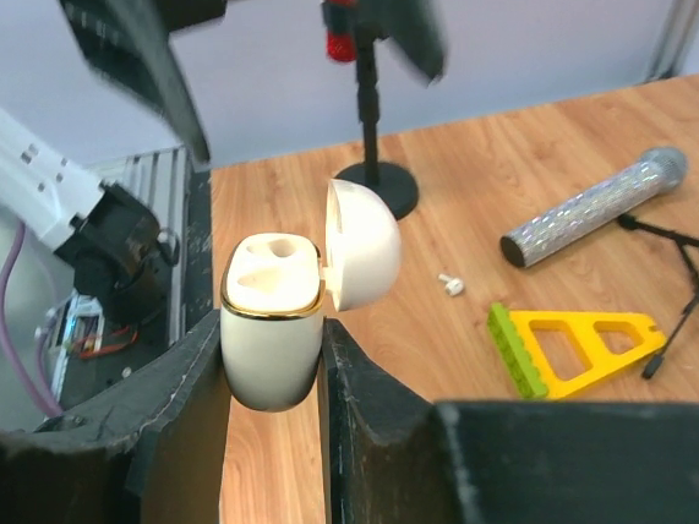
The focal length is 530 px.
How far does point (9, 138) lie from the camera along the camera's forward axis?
0.40 m

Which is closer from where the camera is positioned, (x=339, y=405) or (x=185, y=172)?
(x=339, y=405)

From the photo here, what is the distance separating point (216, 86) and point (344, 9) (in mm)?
274

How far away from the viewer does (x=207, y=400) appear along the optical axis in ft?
0.35

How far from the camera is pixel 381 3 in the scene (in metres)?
0.19

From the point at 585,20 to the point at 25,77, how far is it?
2.508 feet

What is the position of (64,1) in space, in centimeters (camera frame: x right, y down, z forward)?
(-9.9, -9.1, 17.3)

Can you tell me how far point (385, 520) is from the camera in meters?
0.06

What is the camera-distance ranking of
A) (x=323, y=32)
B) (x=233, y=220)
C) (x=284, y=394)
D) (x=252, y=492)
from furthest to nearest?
1. (x=323, y=32)
2. (x=233, y=220)
3. (x=252, y=492)
4. (x=284, y=394)

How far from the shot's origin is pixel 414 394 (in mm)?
90

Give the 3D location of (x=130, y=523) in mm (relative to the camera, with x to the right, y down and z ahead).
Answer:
(-26, 31, 59)

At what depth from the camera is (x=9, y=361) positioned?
513 mm

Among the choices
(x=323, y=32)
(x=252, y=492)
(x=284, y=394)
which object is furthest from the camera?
(x=323, y=32)

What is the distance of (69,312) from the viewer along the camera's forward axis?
56.0cm

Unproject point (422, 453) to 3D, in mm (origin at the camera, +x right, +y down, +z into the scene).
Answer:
(6, 15, 42)

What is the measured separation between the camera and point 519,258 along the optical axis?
550 mm

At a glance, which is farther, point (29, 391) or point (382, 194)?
point (382, 194)

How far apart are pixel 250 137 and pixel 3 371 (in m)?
0.45

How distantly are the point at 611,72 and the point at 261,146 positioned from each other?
53.9cm

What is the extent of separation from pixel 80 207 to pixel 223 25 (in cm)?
34.8

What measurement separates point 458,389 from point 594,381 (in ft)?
0.36

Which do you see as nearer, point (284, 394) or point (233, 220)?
point (284, 394)

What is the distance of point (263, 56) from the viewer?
0.70 meters
